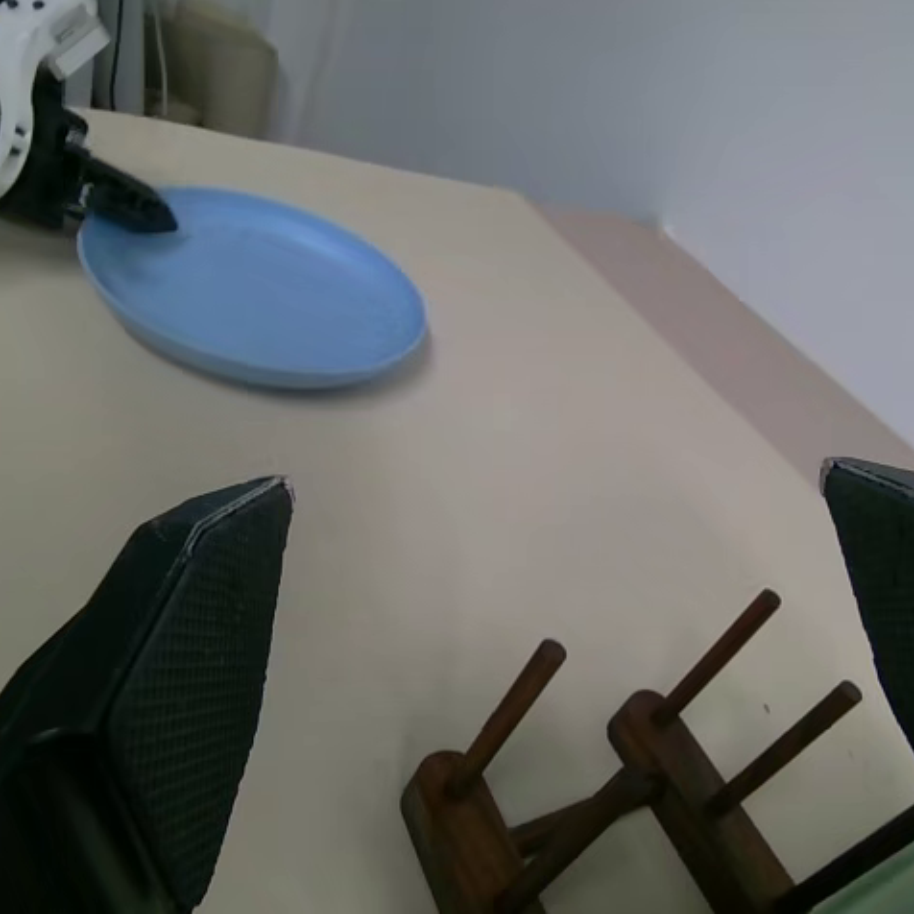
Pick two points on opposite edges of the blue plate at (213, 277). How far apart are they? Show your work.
True size ≈ 19.1 cm
Edges: (78, 235), (419, 343)
Apparent size = √((419 - 78)² + (343 - 235)²) = 358 px
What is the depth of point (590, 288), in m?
0.68
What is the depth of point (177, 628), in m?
0.07
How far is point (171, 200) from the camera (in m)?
0.47
